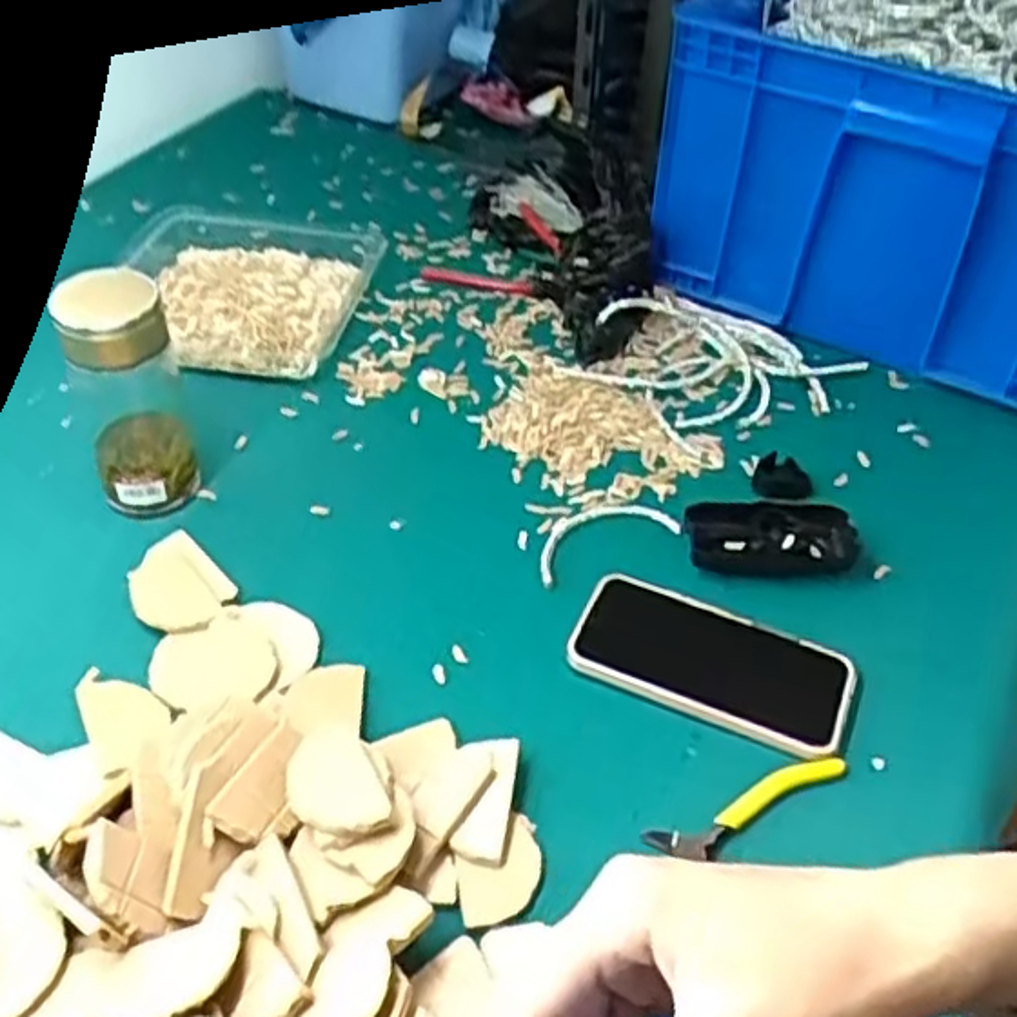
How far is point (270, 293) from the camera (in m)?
0.890
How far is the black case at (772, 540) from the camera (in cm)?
71.1
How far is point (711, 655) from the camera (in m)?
0.630
